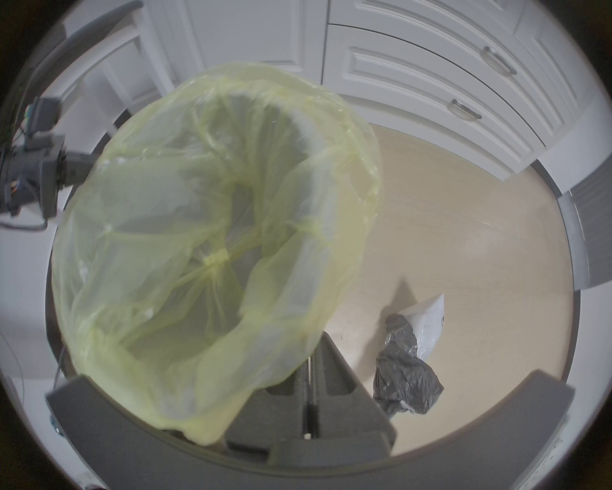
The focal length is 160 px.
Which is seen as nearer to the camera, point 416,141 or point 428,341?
point 428,341

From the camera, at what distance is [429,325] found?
7.87 inches

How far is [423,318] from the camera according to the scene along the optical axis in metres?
0.21

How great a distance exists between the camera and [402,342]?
0.694 ft

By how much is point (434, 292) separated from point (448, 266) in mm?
76

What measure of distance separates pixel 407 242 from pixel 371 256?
0.09m

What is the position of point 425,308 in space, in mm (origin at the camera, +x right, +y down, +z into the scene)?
(184, 99, 213)

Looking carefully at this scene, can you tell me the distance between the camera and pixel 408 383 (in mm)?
159

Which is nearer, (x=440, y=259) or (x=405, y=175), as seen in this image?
(x=440, y=259)

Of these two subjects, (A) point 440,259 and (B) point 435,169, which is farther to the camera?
(B) point 435,169

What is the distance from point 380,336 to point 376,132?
53.1 centimetres

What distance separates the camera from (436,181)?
0.37m

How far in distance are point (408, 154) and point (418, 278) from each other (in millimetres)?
346

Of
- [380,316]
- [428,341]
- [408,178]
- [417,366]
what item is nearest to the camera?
[417,366]

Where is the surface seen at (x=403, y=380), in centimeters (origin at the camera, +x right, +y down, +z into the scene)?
(13.3, 18.5, 16.7)

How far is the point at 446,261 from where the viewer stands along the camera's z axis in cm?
30.4

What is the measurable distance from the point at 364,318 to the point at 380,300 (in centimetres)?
4.5

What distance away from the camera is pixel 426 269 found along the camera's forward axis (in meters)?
0.30

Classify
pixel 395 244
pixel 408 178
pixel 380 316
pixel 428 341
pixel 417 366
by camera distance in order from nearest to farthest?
1. pixel 417 366
2. pixel 428 341
3. pixel 380 316
4. pixel 395 244
5. pixel 408 178

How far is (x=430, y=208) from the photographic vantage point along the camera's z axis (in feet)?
1.12

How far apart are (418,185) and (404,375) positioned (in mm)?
408

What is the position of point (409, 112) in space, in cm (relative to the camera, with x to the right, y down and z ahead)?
(28.9, -37.1, 33.6)

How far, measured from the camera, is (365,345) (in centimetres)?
25.9
